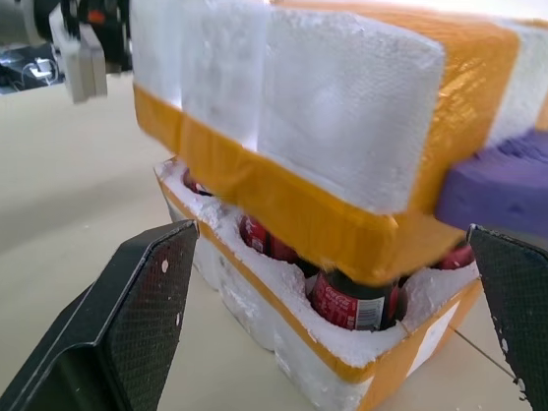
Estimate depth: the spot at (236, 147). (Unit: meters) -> 0.205 m.
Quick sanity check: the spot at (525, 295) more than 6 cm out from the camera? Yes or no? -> Yes.
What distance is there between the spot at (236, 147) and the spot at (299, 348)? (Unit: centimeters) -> 13.4 cm.
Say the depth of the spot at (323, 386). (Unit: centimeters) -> 24.4 cm.
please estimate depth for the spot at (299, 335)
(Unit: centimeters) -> 23.7 cm.
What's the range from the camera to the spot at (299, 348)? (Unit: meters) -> 0.247 m.
